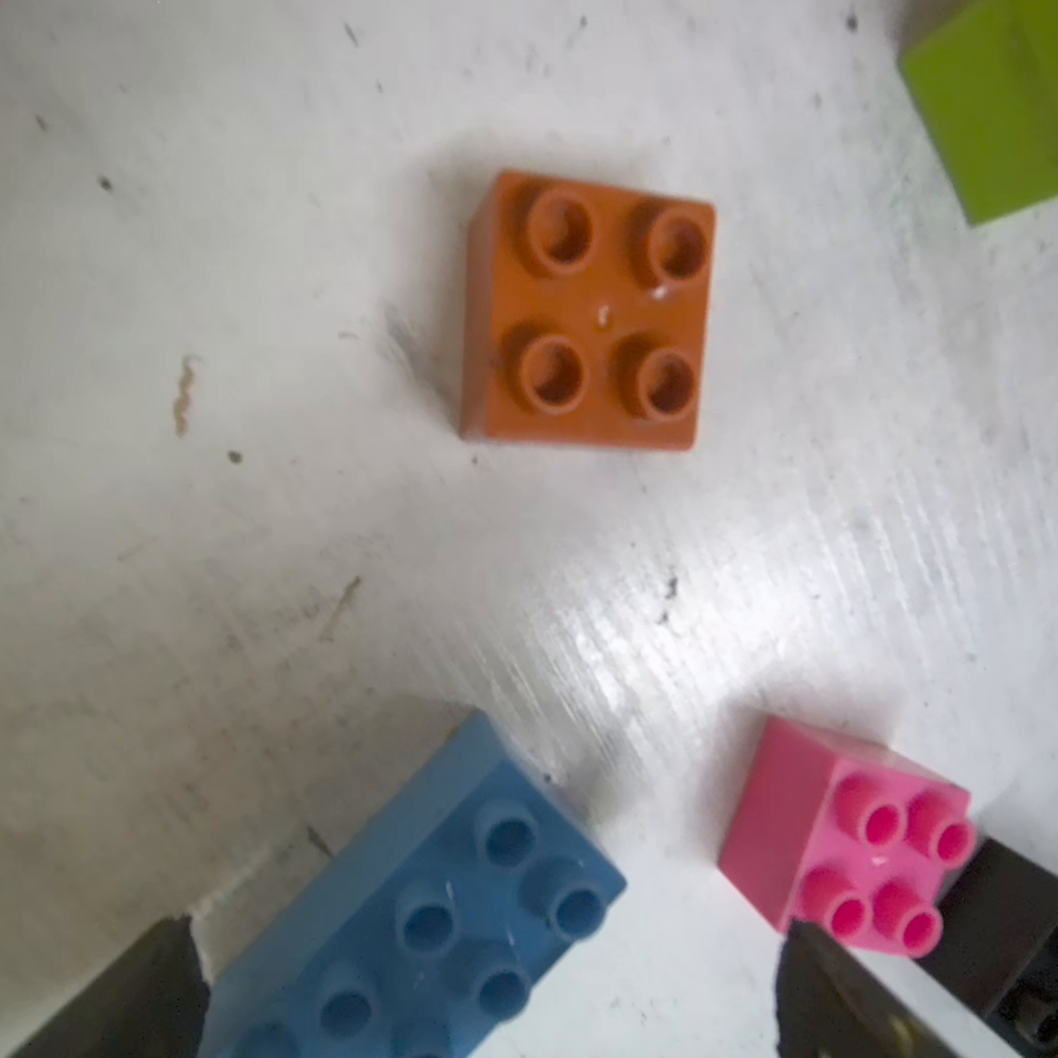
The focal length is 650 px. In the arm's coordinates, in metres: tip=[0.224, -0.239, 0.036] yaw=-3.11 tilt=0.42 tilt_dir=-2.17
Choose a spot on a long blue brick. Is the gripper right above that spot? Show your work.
Long blue brick: at (418, 956)
Going straight down, the gripper lands at: (481, 939)
Gap right in the picture ≈ -0.010 m
Gap up in the picture ≈ 0.001 m
Picture right, in the arm's axes = (cos(yaw), sin(yaw)) = (cos(-3.11), sin(-3.11)) = (-1.000, -0.032)
Picture up, in the arm's axes = (-sin(yaw), cos(yaw)) = (0.032, -1.000)
Move = gap right × picture right + gap up × picture up = -0.010 × (-1.000, -0.032) + 0.001 × (0.032, -1.000) = (0.010, -0.001) m
Goal = tip + move = (0.224, -0.239) + (0.010, -0.001) = (0.234, -0.240) m
Length of the move = √(0.010² + (-0.001)²) = 0.010 m
Lined up (within 0.02 m)? 0.010 < 0.02, so yes
